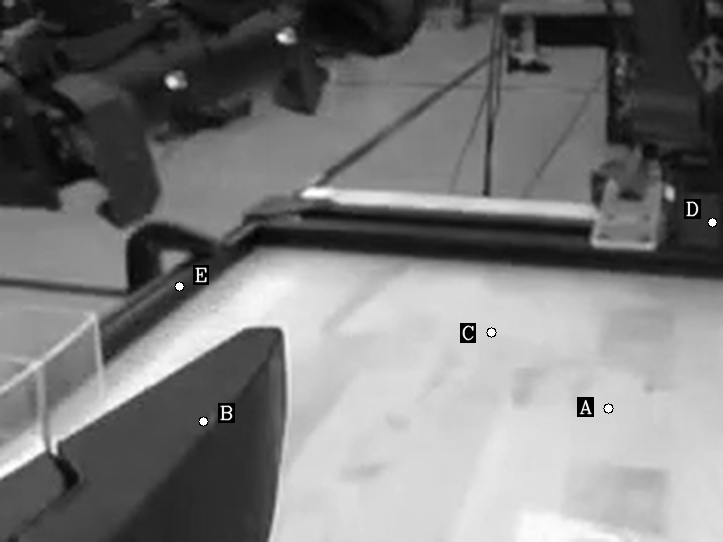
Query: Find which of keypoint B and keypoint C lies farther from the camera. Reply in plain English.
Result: It would be keypoint C.
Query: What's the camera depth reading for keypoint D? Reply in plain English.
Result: Maybe 0.736 meters.
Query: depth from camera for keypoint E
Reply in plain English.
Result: Depth: 0.729 meters.
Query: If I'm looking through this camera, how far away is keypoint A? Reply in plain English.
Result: Its depth is about 0.560 meters.
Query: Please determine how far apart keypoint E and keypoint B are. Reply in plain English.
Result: Straight line: 0.657 meters.
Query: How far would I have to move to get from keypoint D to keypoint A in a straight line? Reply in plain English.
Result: Approximately 0.245 meters.
